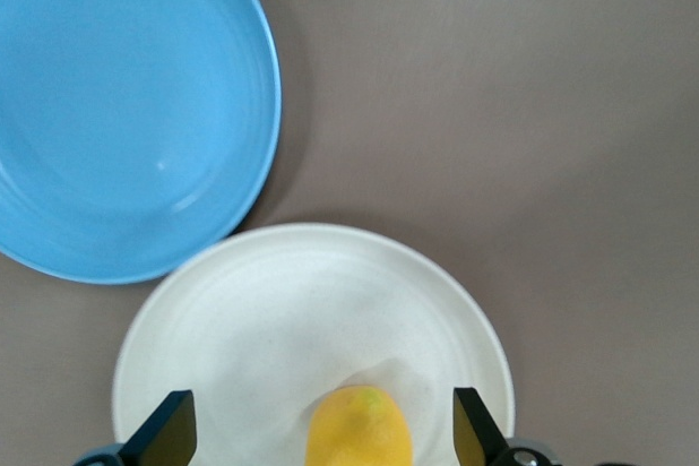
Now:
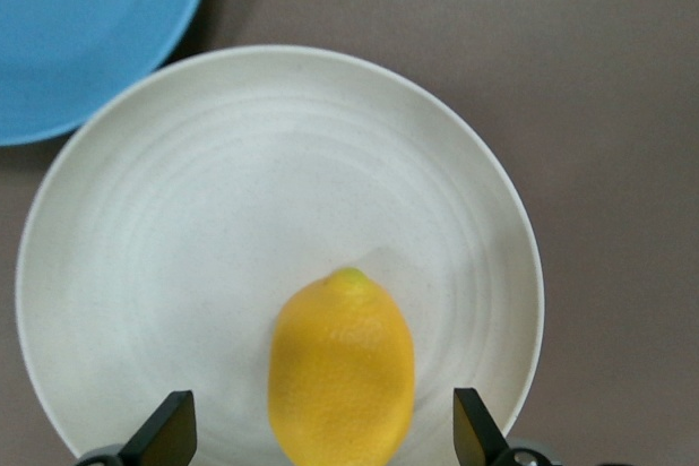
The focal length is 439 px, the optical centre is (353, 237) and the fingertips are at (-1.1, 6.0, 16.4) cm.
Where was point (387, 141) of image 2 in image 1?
[398, 282]
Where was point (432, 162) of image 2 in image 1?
[432, 301]
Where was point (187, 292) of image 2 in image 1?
[237, 385]
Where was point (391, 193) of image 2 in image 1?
[400, 320]
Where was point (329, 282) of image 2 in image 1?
[352, 401]
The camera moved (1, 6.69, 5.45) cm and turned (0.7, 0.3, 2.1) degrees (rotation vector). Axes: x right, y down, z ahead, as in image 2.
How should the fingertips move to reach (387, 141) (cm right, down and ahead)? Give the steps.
Match in image 1: (398, 282)
Lens distortion: small
With the camera's turn undone = (398, 282) rotated by (-0.7, -0.3, -2.1) degrees = (397, 286)
Parallax in y = 286 − 141 = 145 px
Pixels from centre = 286 − 237 = 49 px
Depth = (focal length × move down − pixels from centre × move ahead) ÷ parallax = (439 × 6.69 − 49 × 5.45) ÷ 145 = (2936.91 − 267.05) ÷ 145 = 2669.86 ÷ 145 = 18.4 cm
Right of the camera = (x − centre x) × depth ÷ focal length = (387 − 353) × 18.4 ÷ 439 = 1.4 cm
Down from the camera = (y − centre y) × depth ÷ focal length = (141 − 237) × 18.4 ÷ 439 = -4.0 cm
Offset = (right, down, depth) − fingertips = (1.4, -4.0, 18.4) − (-1.1, 6.0, 16.4) = (2.5, -10.0, 2.0) cm
If I closed now, would that point be between the fingertips? no
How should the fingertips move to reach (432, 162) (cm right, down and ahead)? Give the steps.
Match in image 1: (432, 301)
Lens distortion: small
With the camera's turn undone = (432, 301) rotated by (-0.7, -0.3, -2.1) degrees = (432, 304)
Parallax in y = 304 − 162 = 142 px
Pixels from centre = 304 − 237 = 67 px
Depth = (focal length × move down − pixels from centre × move ahead) ÷ parallax = (439 × 6.69 − 67 × 5.45) ÷ 142 = (2936.91 − 365.15) ÷ 142 = 2571.76 ÷ 142 = 18.1 cm
Right of the camera = (x − centre x) × depth ÷ focal length = (432 − 353) × 18.1 ÷ 439 = 3.3 cm
Down from the camera = (y − centre y) × depth ÷ focal length = (162 − 237) × 18.1 ÷ 439 = -3.1 cm
Offset = (right, down, depth) − fingertips = (3.3, -3.1, 18.1) − (-1.1, 6.0, 16.4) = (4.4, -9.1, 1.7) cm
If I closed now, would that point be between the fingertips? no
